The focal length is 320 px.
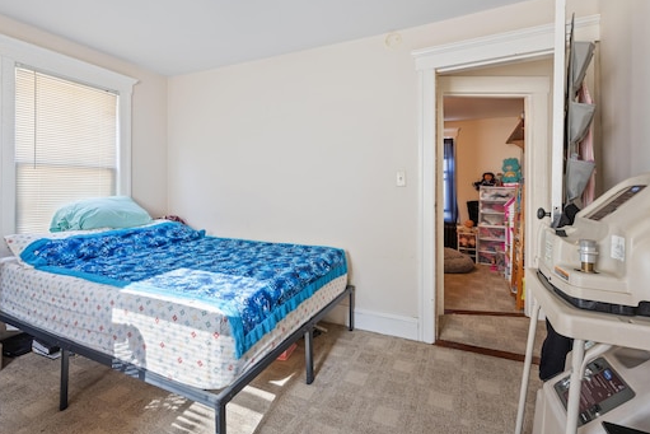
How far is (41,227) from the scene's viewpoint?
2.48m

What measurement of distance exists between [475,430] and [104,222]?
292 centimetres

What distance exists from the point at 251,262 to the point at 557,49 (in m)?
1.93

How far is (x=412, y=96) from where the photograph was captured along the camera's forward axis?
2496mm

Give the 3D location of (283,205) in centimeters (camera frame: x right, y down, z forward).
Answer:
(-41, -12, 300)

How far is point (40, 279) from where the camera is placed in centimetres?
179

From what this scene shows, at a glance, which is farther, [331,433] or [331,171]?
[331,171]

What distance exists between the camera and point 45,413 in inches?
62.6

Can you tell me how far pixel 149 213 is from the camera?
3.37 metres

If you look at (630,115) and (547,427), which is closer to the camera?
(547,427)

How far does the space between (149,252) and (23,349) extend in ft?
3.36

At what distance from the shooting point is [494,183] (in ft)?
18.4

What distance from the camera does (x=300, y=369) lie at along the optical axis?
82.4 inches

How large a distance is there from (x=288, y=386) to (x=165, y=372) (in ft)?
2.54

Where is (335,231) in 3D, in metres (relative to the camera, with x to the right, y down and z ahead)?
(0.08, 0.11, 2.82)

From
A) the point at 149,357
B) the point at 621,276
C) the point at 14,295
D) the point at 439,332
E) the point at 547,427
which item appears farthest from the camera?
the point at 439,332

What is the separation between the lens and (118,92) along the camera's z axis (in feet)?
9.73

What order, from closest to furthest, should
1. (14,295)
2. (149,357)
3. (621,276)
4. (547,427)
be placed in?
(621,276) < (547,427) < (149,357) < (14,295)

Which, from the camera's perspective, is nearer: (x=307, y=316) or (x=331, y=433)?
(x=331, y=433)

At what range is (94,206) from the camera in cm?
261

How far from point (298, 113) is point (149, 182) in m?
1.82

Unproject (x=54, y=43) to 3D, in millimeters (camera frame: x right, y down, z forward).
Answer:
(-2232, -1425, 2423)

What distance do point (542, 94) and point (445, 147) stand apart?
10.3ft
